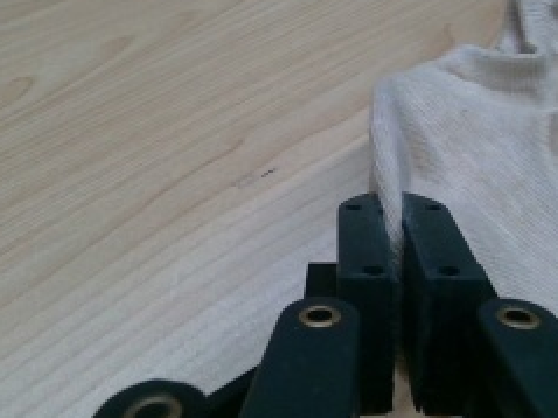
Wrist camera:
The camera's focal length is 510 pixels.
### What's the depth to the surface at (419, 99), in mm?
151 mm

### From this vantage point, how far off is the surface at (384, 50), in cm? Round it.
25 cm

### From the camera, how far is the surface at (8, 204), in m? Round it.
0.20 m

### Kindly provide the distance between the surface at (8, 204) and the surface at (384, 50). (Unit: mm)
179 mm

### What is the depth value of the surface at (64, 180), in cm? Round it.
21 cm

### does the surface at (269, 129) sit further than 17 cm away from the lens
yes

